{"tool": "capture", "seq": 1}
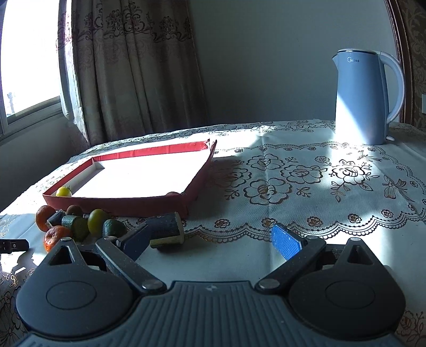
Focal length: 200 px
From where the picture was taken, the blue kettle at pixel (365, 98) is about 32.5 centimeters away.
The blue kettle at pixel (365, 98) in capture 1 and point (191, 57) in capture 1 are 117.0 centimeters apart.
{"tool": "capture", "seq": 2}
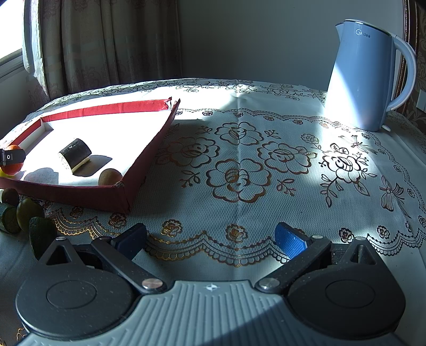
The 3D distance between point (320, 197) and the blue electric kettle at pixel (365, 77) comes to 29.8 centimeters.
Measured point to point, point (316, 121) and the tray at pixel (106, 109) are 36.8 centimeters apart.
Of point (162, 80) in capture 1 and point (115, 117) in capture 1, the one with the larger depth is point (162, 80) in capture 1.
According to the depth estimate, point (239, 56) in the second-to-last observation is 108.4 centimeters from the camera.
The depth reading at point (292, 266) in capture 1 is 6.5 centimeters.
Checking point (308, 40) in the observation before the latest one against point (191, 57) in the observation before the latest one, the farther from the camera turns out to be point (191, 57) in the observation before the latest one.
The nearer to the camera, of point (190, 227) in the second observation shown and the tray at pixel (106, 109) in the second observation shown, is point (190, 227) in the second observation shown.
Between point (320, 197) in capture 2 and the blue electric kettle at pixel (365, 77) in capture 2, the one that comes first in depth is point (320, 197) in capture 2.
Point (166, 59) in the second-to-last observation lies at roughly 104.6 centimeters from the camera.
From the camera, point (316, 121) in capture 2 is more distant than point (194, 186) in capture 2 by 12.2 centimeters.
